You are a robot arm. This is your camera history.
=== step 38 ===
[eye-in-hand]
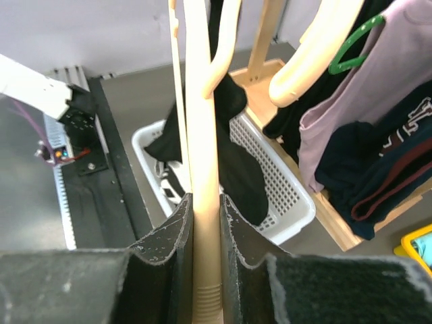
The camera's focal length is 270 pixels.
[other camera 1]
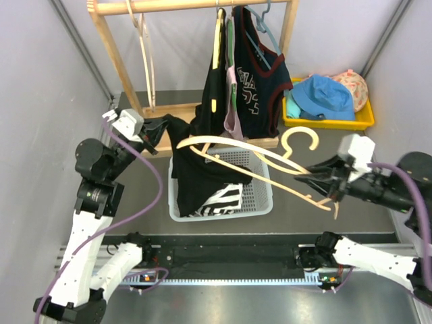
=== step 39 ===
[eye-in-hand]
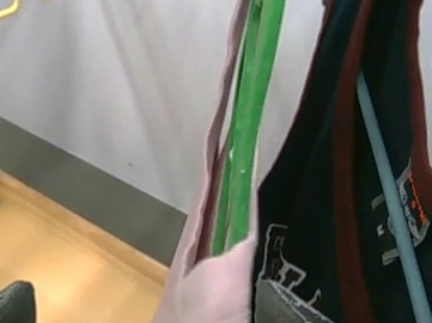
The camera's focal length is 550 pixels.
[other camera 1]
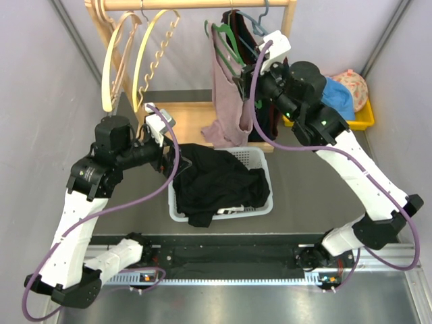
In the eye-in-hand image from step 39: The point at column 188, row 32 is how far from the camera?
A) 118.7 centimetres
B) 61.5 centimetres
B) 61.5 centimetres
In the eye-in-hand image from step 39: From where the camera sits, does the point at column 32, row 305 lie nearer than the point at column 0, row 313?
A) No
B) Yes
A) No
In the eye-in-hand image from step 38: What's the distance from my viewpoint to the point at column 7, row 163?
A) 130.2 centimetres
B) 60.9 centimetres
B) 60.9 centimetres
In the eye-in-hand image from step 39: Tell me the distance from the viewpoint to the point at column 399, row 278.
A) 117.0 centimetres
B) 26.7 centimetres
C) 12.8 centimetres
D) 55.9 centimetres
B) 26.7 centimetres
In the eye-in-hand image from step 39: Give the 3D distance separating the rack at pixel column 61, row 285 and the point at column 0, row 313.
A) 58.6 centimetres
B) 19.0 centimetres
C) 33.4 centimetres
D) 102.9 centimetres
A) 58.6 centimetres
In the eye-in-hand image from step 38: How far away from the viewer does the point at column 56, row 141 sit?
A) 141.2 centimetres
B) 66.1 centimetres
B) 66.1 centimetres
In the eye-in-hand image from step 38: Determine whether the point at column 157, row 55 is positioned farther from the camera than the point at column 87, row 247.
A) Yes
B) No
A) Yes
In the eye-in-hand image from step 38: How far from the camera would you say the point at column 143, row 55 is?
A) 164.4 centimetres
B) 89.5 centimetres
B) 89.5 centimetres
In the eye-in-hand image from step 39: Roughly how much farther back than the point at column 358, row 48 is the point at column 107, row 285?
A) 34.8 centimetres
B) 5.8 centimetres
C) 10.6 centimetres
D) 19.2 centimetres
A) 34.8 centimetres
